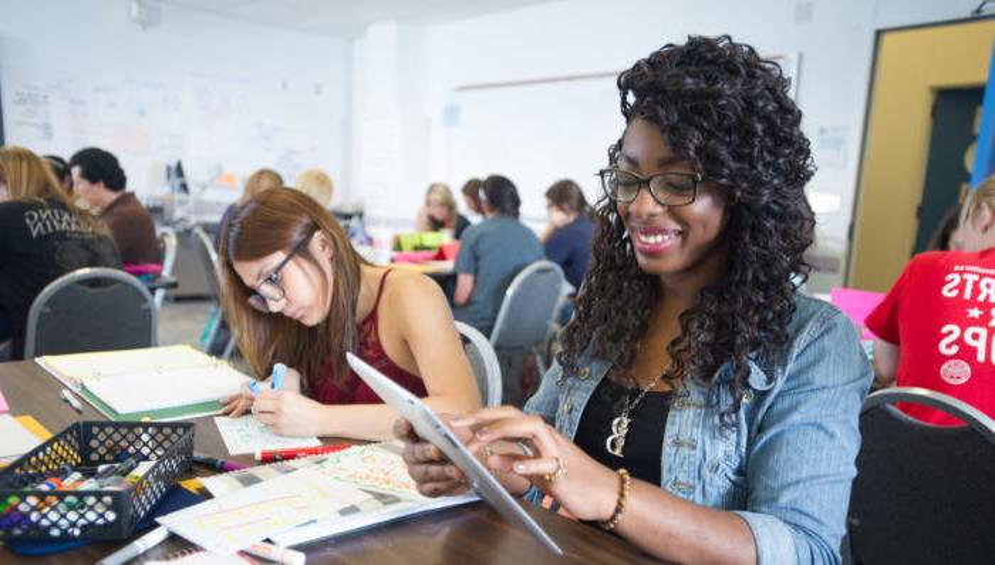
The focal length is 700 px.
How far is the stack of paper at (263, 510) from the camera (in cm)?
86.5
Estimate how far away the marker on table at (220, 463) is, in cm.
105.9
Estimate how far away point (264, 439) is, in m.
1.20
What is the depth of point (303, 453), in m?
1.12
